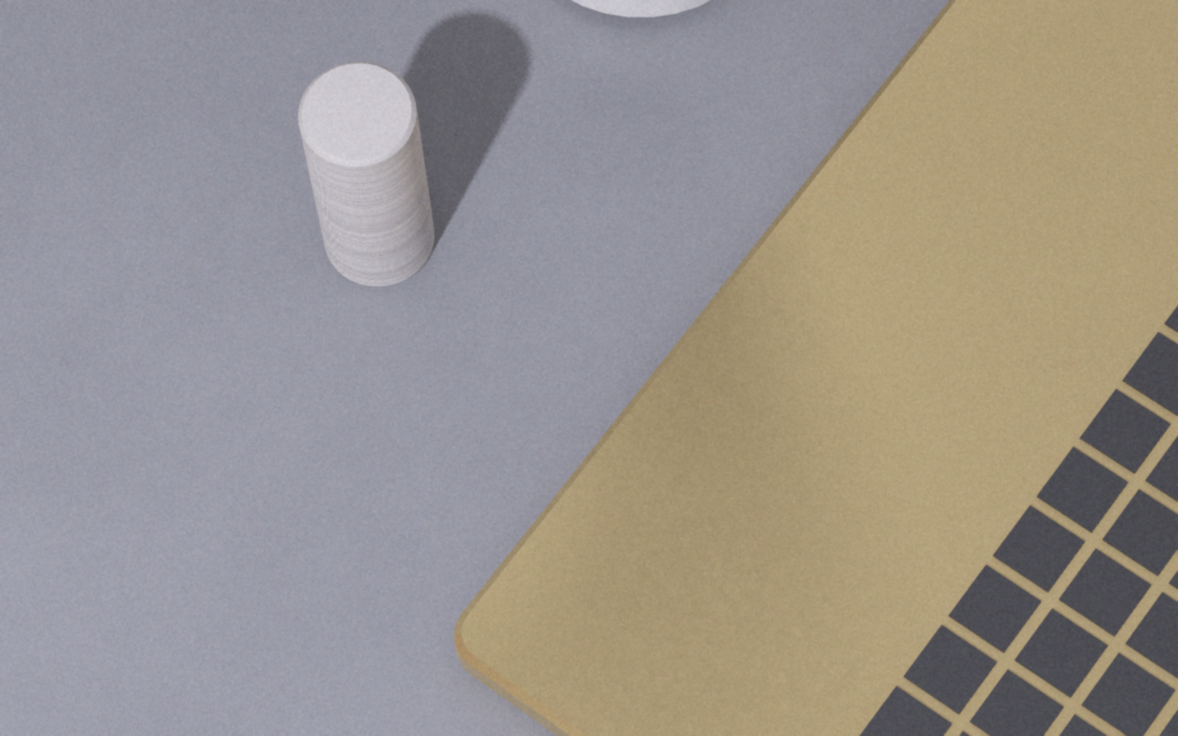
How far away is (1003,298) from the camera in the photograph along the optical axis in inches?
34.59

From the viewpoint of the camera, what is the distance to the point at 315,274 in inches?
35.39

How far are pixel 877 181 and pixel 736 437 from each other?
0.259 feet

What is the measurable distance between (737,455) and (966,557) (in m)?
0.061

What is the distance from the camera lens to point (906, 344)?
0.874m

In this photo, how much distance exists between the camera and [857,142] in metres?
0.897

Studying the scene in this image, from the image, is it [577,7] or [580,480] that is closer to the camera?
[580,480]

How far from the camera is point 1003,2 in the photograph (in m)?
0.912

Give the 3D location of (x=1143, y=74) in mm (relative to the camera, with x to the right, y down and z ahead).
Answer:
(142, -75, 903)

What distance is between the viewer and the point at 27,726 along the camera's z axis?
0.852 m

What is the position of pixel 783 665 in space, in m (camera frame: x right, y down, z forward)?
(0.046, 0.071, 0.841)

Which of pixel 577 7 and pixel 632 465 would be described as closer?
pixel 632 465

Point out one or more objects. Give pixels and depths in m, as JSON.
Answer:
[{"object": "cylinder", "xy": [367, 172], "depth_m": 0.838}]

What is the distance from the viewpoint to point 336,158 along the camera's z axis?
2.737 ft

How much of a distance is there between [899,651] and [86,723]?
0.197 meters

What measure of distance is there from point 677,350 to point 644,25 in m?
0.100

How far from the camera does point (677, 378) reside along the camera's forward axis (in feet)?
2.861
